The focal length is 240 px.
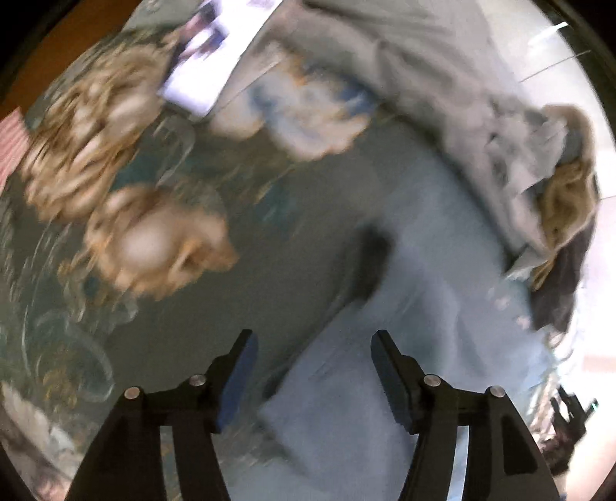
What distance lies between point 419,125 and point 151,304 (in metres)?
0.348

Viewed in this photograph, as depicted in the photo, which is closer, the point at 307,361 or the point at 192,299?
the point at 192,299

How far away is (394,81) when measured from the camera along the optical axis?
0.612ft

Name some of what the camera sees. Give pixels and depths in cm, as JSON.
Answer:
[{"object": "pale blue garment", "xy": [416, 247], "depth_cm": 22.7}]

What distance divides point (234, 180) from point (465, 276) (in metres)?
0.280

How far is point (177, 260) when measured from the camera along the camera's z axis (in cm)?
15.9

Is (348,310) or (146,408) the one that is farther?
(348,310)

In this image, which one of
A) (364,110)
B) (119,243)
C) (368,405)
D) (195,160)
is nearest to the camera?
(119,243)

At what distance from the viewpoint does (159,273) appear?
154 mm

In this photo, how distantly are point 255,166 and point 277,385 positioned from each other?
7.19 inches

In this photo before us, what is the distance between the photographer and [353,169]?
0.210 metres

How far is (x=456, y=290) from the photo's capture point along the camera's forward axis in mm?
247

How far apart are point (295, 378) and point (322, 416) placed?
4.9 centimetres

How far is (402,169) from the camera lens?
0.750ft

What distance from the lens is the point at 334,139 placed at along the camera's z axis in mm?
206

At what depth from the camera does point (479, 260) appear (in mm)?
267

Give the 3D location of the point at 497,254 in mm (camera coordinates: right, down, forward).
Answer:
(288, -26, 285)

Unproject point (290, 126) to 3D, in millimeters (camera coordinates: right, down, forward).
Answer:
(-20, -136, 194)
